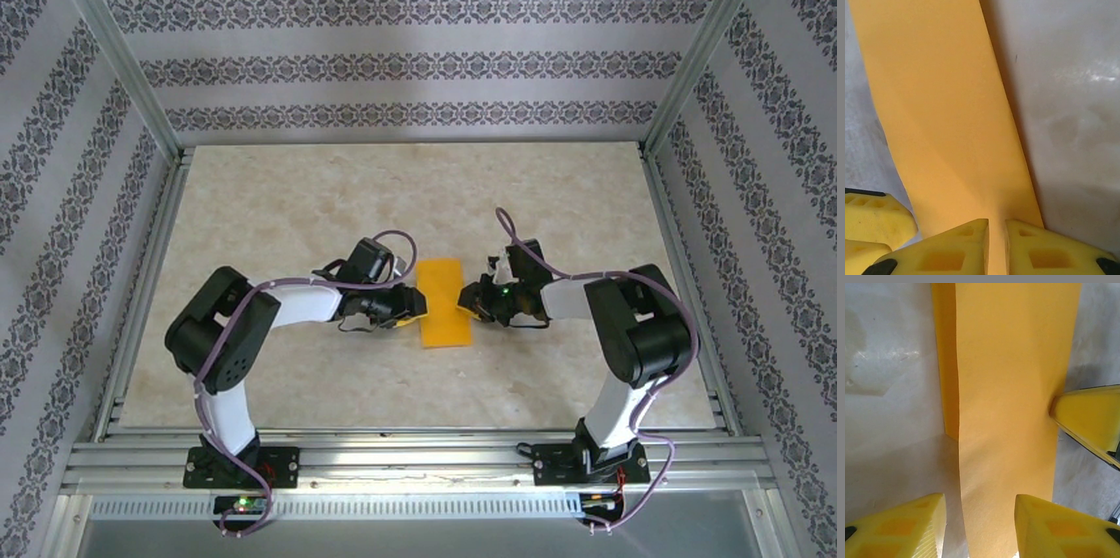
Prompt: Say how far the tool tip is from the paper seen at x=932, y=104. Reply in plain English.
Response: Something like 0.057 meters.

